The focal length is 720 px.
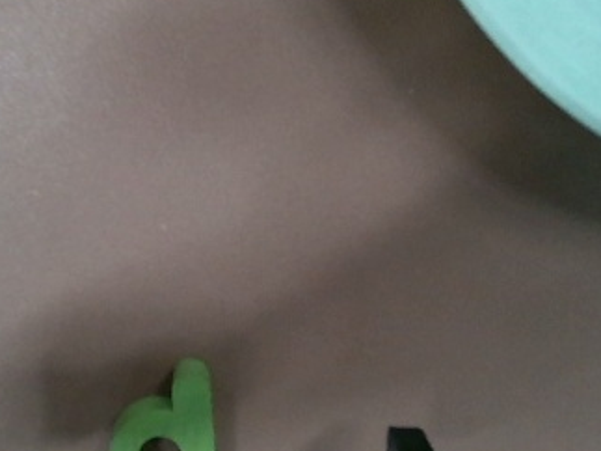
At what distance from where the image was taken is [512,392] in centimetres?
17.5

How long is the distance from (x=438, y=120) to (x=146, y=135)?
0.063 metres

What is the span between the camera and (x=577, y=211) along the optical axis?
165mm

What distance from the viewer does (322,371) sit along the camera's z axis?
0.169 metres

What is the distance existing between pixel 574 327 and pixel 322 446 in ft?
0.211

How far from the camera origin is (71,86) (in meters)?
0.148

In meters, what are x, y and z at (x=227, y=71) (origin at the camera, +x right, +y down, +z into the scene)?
(-0.015, -0.033, 0.150)

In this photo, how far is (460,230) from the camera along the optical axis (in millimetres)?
164

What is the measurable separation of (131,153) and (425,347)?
0.262 feet

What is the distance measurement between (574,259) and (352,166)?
0.180ft

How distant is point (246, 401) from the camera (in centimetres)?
16.9

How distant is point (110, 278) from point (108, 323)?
1.1cm

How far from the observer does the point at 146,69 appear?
149 millimetres

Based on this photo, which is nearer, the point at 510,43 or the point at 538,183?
the point at 510,43

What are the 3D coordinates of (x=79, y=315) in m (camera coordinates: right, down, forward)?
(-0.050, 0.020, 0.161)

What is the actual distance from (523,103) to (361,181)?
3.8 centimetres

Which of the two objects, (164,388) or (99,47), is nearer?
(99,47)

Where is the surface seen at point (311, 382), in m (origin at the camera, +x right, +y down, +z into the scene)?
(0.002, 0.036, 0.170)

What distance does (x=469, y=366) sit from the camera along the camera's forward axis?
17.2 centimetres

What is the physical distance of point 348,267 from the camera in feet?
0.537
